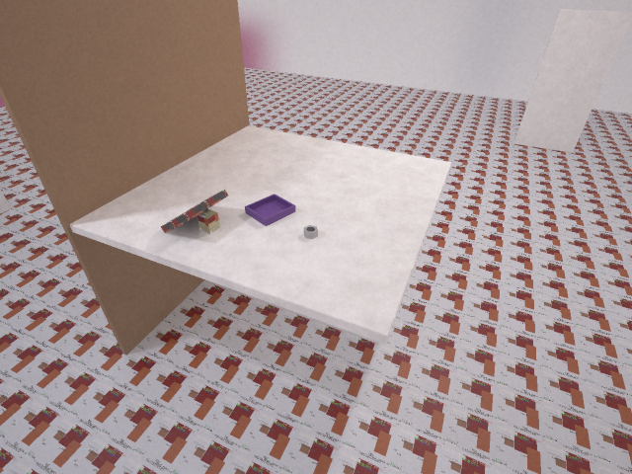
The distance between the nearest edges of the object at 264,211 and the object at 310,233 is 11cm.
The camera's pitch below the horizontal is 36°.
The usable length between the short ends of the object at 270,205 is 11cm.
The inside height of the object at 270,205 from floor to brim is 2cm.
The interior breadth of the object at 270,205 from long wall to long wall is 9cm.
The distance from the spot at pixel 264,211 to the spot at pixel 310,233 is 20cm.
